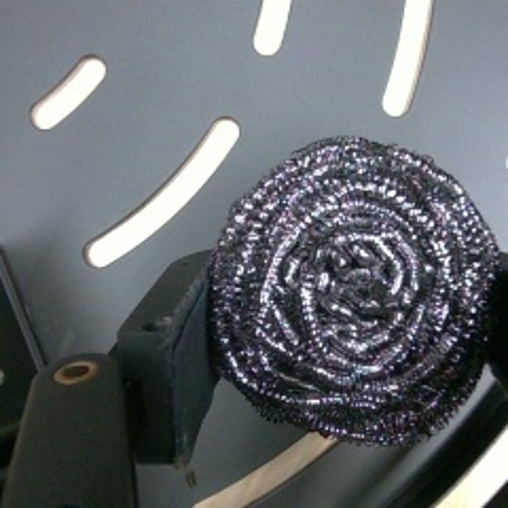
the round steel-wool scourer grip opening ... 5.3 centimetres
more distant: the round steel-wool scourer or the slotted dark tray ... the slotted dark tray
